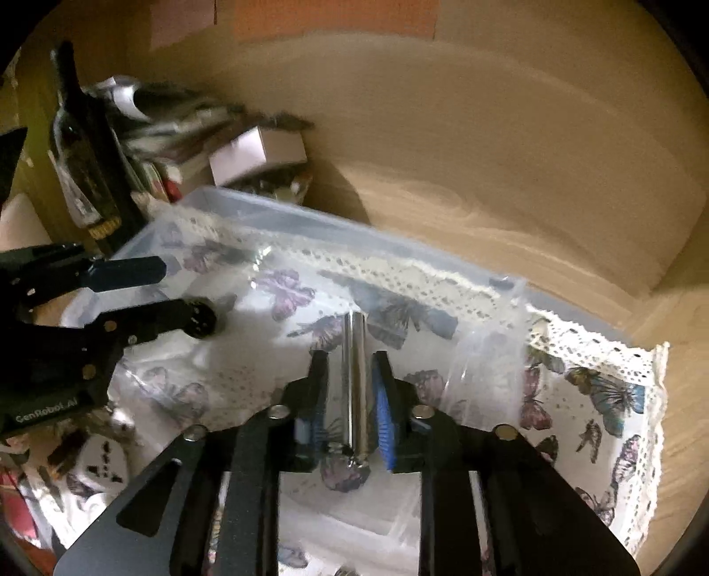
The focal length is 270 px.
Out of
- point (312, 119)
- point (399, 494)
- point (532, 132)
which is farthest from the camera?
point (312, 119)

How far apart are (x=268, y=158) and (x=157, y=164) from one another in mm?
126

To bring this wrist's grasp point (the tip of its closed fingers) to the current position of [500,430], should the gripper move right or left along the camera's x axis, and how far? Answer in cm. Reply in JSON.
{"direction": "right", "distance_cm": 4.6}

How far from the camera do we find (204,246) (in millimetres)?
245

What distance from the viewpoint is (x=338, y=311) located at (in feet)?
0.695

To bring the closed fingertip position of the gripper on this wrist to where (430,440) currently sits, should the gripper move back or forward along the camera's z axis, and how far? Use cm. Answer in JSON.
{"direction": "back", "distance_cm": 6.2}

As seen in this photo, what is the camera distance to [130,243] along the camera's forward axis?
0.499 ft

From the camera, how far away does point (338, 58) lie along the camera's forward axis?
0.176m

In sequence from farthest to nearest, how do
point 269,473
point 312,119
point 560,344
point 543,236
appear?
point 312,119 > point 543,236 > point 560,344 > point 269,473

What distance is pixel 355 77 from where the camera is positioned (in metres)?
0.187

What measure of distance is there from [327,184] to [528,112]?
218mm

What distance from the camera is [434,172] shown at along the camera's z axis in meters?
0.227

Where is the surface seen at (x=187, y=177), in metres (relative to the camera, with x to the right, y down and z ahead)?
(-0.159, -0.116, 0.220)

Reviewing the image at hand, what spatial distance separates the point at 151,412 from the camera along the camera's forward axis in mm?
146

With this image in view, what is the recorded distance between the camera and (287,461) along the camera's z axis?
0.222 feet

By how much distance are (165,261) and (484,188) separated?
317mm

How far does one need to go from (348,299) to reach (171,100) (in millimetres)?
294

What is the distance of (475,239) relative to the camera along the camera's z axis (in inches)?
10.03

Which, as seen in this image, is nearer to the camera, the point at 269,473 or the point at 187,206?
the point at 269,473

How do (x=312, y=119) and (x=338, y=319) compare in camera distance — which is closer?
(x=338, y=319)

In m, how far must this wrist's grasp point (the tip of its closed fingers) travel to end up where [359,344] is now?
0.050

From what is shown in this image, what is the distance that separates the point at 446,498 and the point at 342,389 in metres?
0.123

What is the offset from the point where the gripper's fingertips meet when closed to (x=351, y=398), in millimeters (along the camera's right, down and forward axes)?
(1, 25, 24)

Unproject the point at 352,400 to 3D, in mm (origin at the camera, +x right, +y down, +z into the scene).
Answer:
(3, 63, 152)

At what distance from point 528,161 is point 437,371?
0.190m

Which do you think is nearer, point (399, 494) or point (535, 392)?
point (399, 494)

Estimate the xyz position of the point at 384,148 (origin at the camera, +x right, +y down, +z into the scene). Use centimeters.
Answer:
(3.5, -13.7, 23.0)
